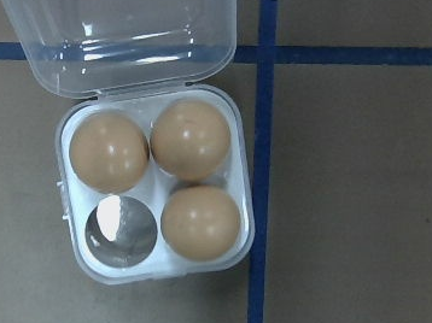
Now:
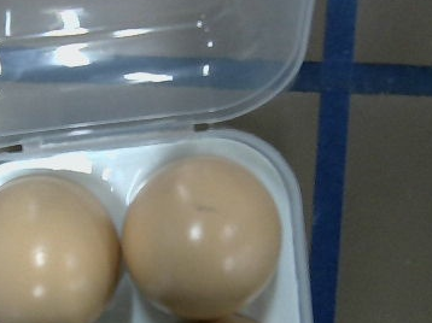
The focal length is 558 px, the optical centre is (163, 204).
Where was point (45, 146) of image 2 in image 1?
[109, 96]
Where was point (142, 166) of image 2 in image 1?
[159, 106]
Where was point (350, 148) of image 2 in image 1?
[275, 95]
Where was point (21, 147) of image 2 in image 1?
[96, 97]
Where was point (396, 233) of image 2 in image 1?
[302, 143]
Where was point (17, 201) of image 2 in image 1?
[98, 124]
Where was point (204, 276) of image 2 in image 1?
[190, 156]
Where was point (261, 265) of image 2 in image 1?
[218, 151]
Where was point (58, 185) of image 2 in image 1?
[117, 116]
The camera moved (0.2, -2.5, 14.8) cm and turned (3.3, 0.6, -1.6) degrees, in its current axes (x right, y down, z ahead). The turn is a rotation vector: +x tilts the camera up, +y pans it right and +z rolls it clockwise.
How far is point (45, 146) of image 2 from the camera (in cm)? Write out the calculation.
Same point in image 1: (109, 96)
Lens distortion: small
Corrected for the turn = (109, 96) rotated by (-3.3, -0.6, 1.6) degrees = (106, 127)
Parallax in x = 106 - 45 = 61 px
Pixels from centre = 106 - 163 = -57 px
Depth = (focal length * move right - pixels from centre * move ahead) / parallax = (558 * 0.2 - (-57) * 14.8) / 61 = (111.6 - (-843.6)) / 61 = 955.2 / 61 = 15.7 cm
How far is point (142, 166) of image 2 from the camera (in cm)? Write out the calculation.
Same point in image 1: (159, 106)
Lens distortion: small
Corrected for the turn = (159, 106) rotated by (-3.3, -0.6, 1.6) degrees = (155, 139)
Parallax in y = 139 - 166 = -27 px
Pixels from centre = 139 - 204 = -65 px
Depth = (focal length * move down - pixels from centre * move ahead) / parallax = (558 * (-2.5) - (-65) * 14.8) / (-27) = (-1395 - (-962)) / (-27) = -433 / (-27) = 16.0 cm
